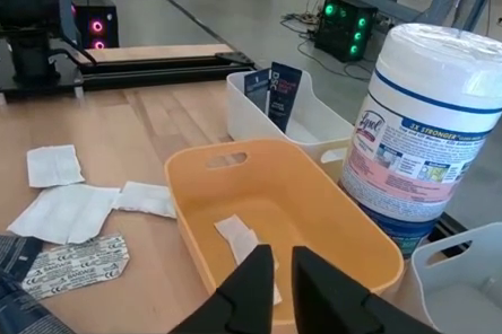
Checking alignment with the black tube located at (22, 319): does the arm go left or right?
left
How far should the end effector advance along its axis to be level with the yellow tray located at (273, 189)? In cm, please.
29.7
Is the yellow tray located at (273, 189) on the gripper's line, within 4cm? True or false?
False
If I want the jaws centered on the black tube located at (22, 319) vertically in the wrist view, how far up or down do I go? In cm, please.
12.0 down
